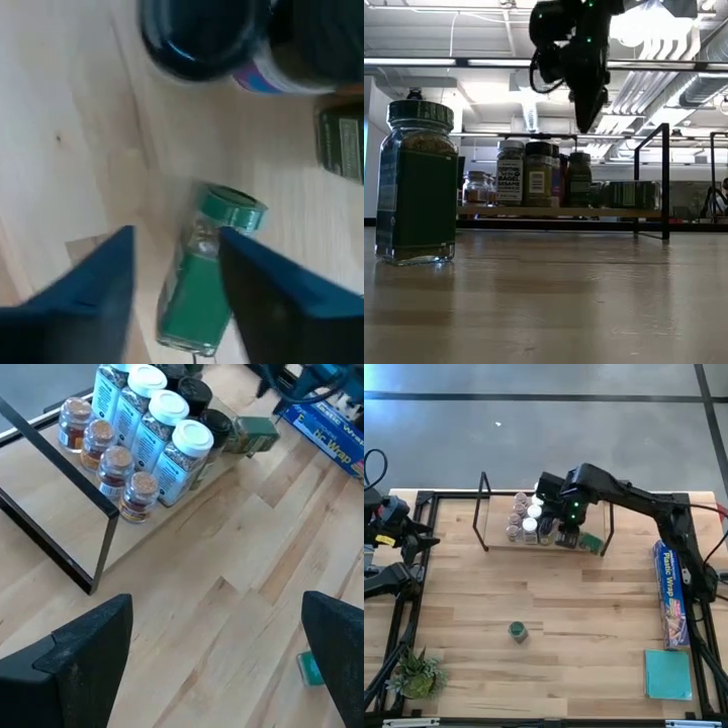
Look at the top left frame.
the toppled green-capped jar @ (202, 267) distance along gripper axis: 7.2 centimeters
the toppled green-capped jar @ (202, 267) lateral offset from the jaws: 2.4 centimeters right
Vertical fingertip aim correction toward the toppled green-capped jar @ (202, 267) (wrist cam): Down
